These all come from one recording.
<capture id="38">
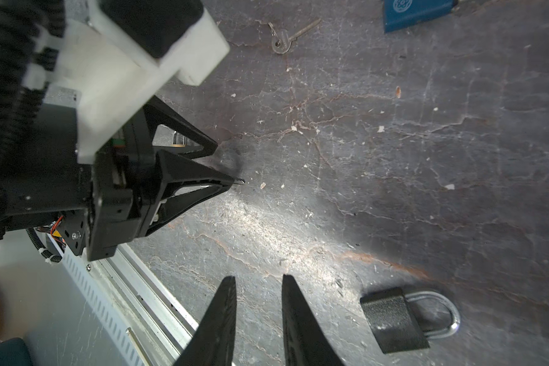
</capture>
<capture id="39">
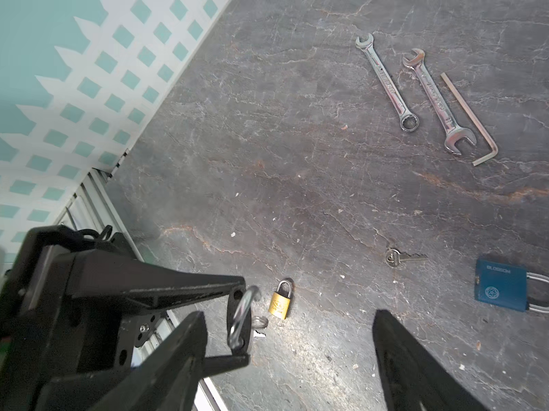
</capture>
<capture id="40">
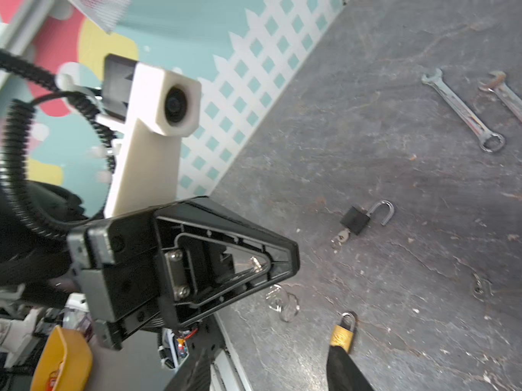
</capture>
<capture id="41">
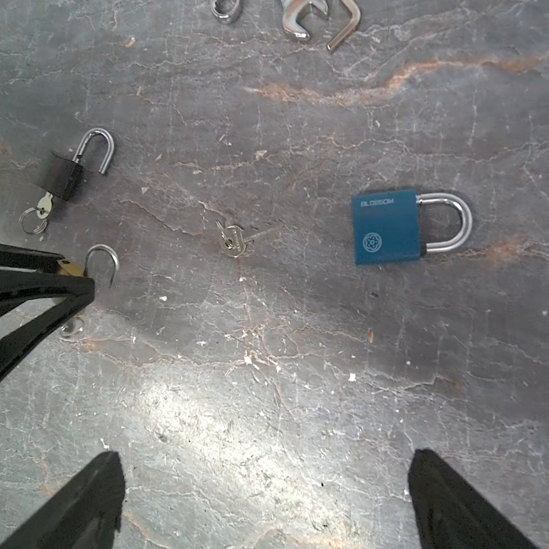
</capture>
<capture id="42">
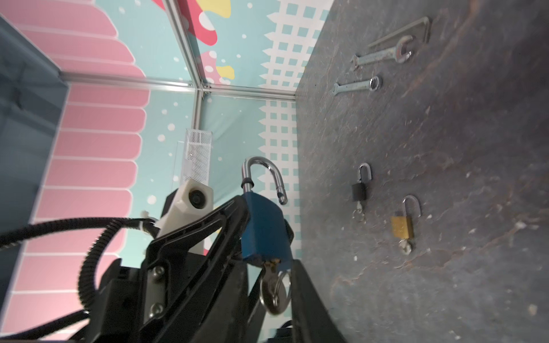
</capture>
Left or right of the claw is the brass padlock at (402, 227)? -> Right, I think.
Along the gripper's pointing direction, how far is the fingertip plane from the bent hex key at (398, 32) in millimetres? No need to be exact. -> The bent hex key at (398, 32) is 249 millimeters ahead.
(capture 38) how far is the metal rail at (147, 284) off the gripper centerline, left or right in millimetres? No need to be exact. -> I'd say 140 millimeters to the left.
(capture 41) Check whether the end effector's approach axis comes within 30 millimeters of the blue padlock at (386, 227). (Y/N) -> N.
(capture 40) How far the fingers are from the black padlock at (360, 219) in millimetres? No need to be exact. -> About 287 millimeters from the black padlock at (360, 219).
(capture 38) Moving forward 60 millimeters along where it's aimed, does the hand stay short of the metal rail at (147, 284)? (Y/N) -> Y.
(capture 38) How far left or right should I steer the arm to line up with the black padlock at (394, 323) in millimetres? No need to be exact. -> Around 89 millimeters to the right.
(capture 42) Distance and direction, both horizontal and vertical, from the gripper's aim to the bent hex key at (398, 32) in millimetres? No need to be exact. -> Adjust 181 millimeters to the right and 121 millimeters up.
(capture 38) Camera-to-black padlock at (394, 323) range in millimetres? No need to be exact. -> That's 134 millimeters.
